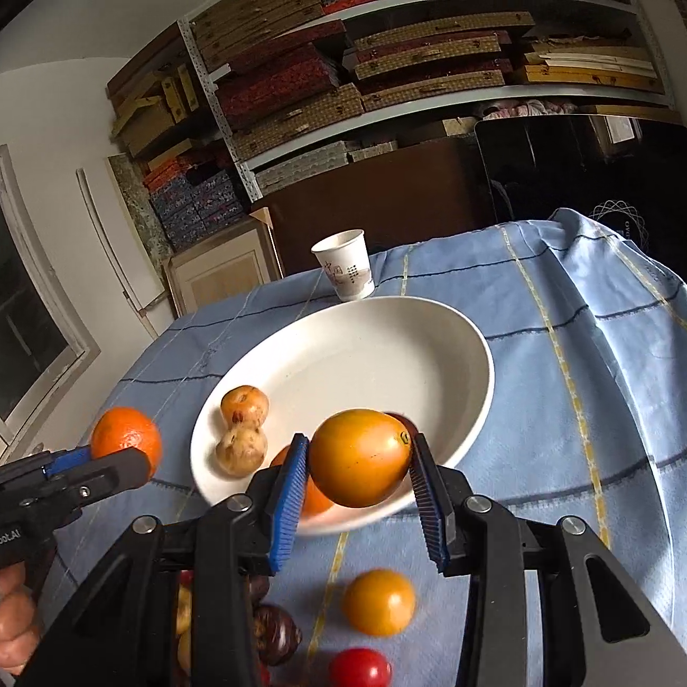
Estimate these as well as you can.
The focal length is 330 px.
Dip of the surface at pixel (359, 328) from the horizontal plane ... 33°
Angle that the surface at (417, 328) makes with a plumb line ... 51°
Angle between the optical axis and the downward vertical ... 59°
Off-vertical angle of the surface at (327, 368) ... 87°
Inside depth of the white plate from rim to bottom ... 3.4 cm
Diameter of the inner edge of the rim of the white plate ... 25.0 cm
